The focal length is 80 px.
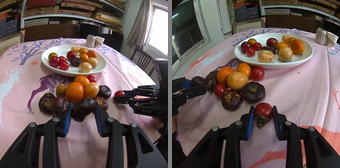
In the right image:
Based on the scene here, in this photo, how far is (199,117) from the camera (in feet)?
0.457

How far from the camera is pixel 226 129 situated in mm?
73

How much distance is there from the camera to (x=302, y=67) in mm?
179

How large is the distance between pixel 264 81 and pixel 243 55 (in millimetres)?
125

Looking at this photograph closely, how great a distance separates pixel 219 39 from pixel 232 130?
157.3 cm

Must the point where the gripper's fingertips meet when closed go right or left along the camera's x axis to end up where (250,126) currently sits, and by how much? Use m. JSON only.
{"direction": "left", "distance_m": 0.021}

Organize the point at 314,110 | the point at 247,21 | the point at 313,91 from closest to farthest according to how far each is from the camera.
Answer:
the point at 314,110, the point at 313,91, the point at 247,21

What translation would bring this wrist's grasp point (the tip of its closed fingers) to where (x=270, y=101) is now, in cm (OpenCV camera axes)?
(1.1, -1.2, 1.2)

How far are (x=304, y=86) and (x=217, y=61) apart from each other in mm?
312

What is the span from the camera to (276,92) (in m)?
0.148

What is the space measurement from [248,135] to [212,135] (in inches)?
1.43

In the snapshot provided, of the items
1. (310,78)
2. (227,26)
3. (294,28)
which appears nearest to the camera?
(310,78)

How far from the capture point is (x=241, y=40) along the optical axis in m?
0.420

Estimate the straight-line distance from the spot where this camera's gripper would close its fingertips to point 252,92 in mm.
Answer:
36

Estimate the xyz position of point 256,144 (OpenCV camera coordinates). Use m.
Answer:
(-0.001, 0.087, 0.091)

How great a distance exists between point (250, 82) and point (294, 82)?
0.091 metres

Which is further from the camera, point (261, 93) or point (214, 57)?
point (214, 57)

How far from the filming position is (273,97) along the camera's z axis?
14.2cm

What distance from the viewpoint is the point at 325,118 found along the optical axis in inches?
3.43

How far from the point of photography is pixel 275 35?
0.306 meters

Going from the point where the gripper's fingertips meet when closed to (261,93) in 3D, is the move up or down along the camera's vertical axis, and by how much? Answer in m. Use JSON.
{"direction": "up", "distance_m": 0.027}

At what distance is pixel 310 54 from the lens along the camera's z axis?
0.162 m

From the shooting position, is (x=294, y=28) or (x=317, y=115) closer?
(x=317, y=115)

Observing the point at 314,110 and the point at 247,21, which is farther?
the point at 247,21

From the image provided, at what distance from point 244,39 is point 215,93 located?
40.0 cm

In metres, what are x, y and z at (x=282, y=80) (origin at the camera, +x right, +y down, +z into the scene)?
(0.058, -0.007, 0.164)

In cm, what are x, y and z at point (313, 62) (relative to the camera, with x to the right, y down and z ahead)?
(17.1, -7.0, 18.9)
